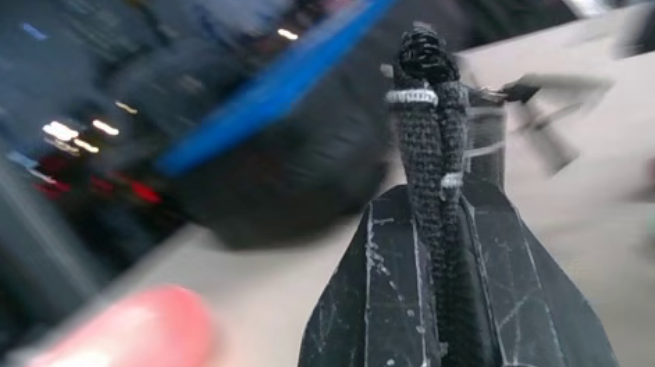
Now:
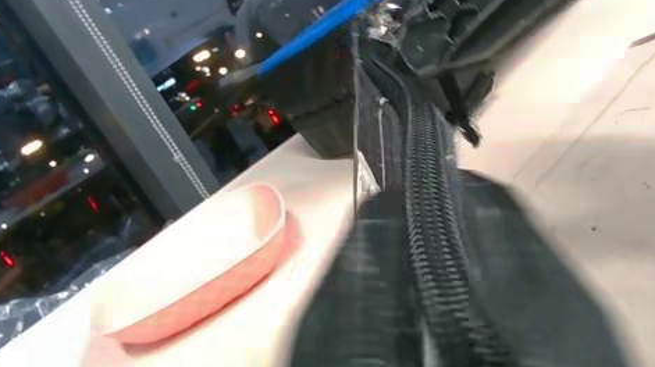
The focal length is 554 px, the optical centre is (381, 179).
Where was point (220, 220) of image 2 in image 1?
[125, 328]
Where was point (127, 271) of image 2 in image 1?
out of view
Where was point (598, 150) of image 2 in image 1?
hidden
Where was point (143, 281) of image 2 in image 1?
out of view
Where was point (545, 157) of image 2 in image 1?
hidden
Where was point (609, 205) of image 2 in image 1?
hidden
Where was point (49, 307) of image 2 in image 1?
out of view
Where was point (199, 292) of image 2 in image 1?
out of view
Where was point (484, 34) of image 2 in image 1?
moved
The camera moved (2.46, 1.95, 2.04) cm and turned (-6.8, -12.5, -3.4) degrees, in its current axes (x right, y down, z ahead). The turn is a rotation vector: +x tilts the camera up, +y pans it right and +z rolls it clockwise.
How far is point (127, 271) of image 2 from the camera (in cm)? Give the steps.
In image 1: out of view, so can't triangulate
Depth ≈ 40.3 cm
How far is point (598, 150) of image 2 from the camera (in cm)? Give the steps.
In image 1: hidden, so can't triangulate
Depth ≈ 30.8 cm
